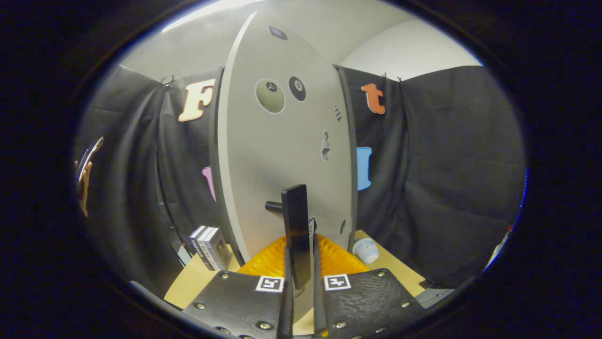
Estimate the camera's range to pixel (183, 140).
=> 21 inches
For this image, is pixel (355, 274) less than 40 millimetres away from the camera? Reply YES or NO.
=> NO
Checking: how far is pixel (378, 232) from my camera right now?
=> 38 inches
